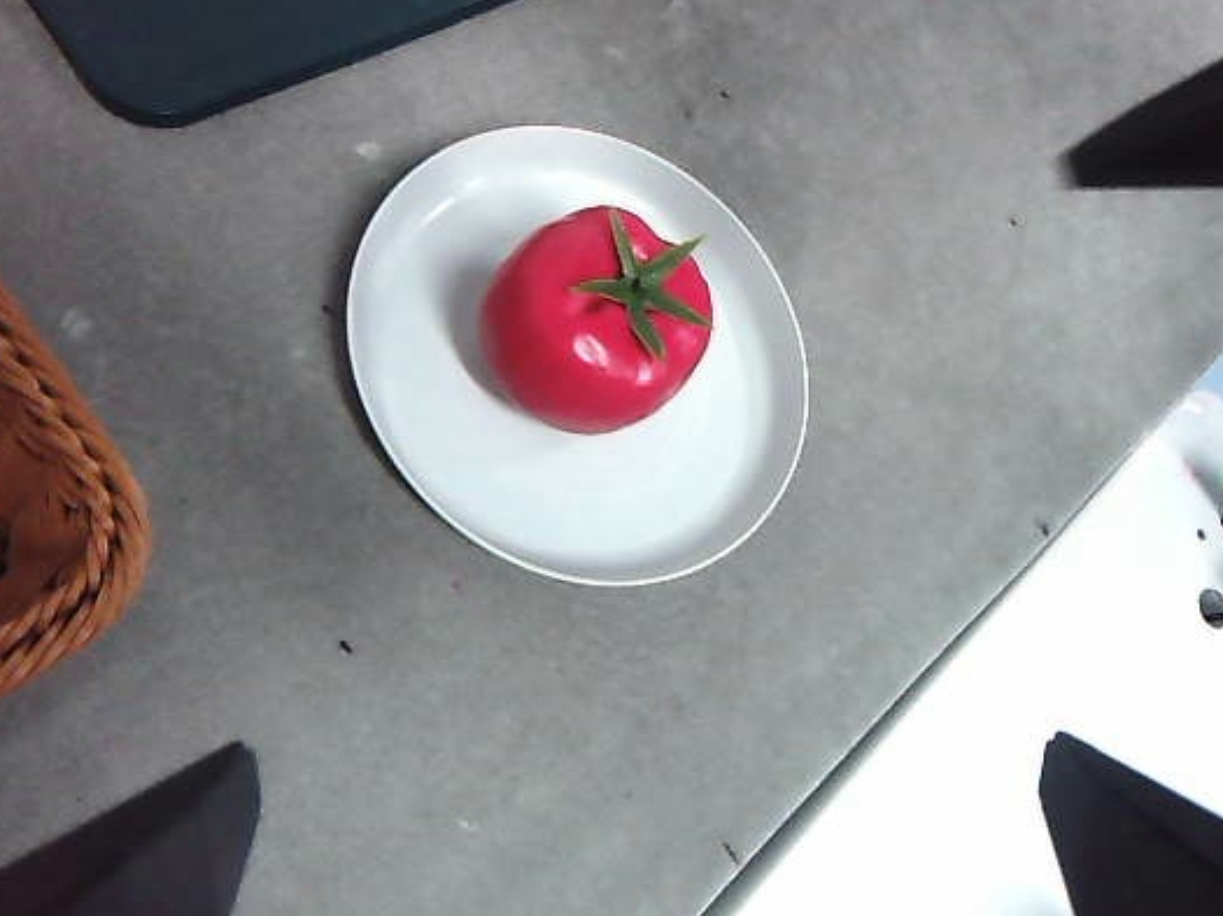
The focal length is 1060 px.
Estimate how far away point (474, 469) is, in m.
0.390
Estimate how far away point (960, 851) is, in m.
0.433
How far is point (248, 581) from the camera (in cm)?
35.1
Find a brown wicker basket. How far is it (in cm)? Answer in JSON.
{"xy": [17, 504], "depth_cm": 30.4}
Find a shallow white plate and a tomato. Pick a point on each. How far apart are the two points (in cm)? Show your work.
Shallow white plate: pixel (648, 499), depth: about 41.6 cm
Tomato: pixel (597, 311), depth: about 36.4 cm
Gap in the image plane: about 6.7 cm
Depth gap = 41.6 - 36.4 = 5.2 cm
Straight-line distance = sqrt(gap in the image plane^2 + depth gap^2) = sqrt(6.7^2 + 5.2^2) = 8.5 cm
